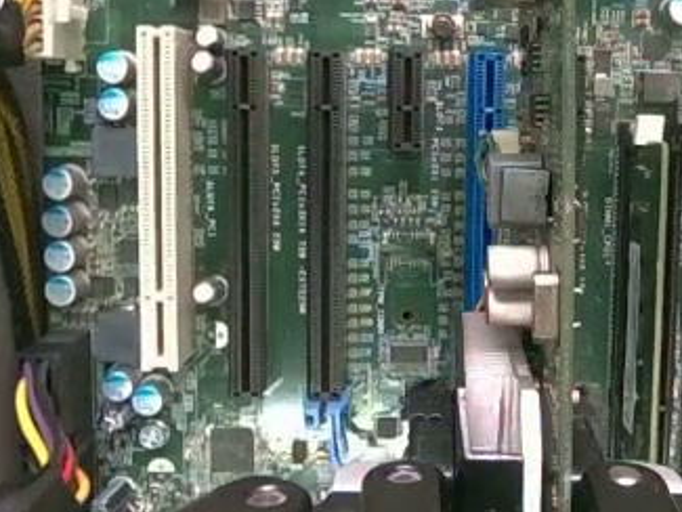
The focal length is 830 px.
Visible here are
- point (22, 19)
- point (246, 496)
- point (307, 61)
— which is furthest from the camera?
point (307, 61)

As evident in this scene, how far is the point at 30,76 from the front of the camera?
0.217 m

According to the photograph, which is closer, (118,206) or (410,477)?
(410,477)

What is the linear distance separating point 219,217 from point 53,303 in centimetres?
4.7

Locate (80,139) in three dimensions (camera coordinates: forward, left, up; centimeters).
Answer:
(22.3, 6.7, 3.1)

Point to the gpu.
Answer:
[525,223]

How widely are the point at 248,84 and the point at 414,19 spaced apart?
0.046m

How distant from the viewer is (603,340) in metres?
0.217

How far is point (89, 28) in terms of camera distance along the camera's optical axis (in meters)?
0.218

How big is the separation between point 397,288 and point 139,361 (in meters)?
0.070

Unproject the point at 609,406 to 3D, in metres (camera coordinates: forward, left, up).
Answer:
(0.219, -0.072, -0.040)

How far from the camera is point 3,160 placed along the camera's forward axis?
8.24 inches

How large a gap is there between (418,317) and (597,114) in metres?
0.072

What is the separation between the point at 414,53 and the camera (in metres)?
0.200

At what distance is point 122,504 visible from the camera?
23.8 centimetres

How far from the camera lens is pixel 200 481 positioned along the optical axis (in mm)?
236

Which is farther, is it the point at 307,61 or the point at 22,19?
the point at 307,61

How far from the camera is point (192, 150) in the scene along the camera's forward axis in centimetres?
21.9
